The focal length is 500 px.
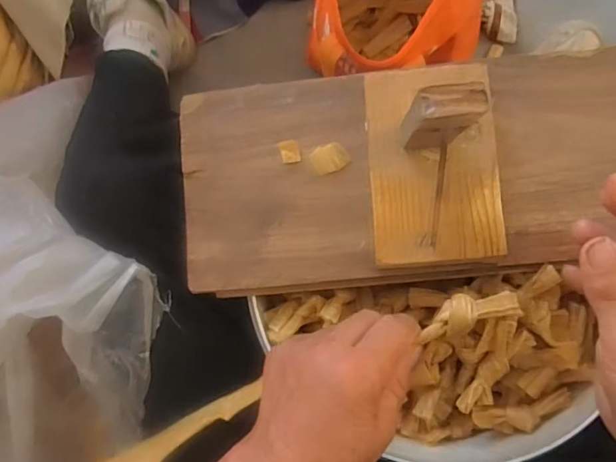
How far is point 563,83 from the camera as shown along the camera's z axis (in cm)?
36.3

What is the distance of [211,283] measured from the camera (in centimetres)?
37.5

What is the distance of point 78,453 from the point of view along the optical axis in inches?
20.95

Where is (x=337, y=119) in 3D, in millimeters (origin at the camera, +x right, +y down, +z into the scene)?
(23, -85, 382)

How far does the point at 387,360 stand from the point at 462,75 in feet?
0.703

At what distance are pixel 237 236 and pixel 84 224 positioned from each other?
0.117 meters

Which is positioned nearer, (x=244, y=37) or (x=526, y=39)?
(x=526, y=39)

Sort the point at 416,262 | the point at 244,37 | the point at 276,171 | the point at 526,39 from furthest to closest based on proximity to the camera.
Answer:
the point at 244,37, the point at 526,39, the point at 276,171, the point at 416,262

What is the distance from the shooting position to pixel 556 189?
367mm

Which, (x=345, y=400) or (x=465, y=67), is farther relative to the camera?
(x=465, y=67)

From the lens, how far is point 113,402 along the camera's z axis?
39.5 cm

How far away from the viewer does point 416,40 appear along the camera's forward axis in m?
0.472

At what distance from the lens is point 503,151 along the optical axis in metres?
0.364

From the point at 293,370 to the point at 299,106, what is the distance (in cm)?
20.6

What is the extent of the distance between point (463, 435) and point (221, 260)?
24.5cm

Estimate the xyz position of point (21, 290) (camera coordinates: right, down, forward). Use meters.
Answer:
(-0.196, 0.041, 0.342)

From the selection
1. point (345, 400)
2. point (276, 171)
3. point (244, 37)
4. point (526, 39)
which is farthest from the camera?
point (244, 37)

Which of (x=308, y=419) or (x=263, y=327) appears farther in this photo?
(x=263, y=327)

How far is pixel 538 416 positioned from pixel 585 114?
230 mm

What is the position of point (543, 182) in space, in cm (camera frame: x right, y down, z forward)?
(17.3, -3.5, 36.7)

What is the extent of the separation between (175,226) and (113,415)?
160 mm

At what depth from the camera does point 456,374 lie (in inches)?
16.32

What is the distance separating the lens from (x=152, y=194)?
0.418 meters
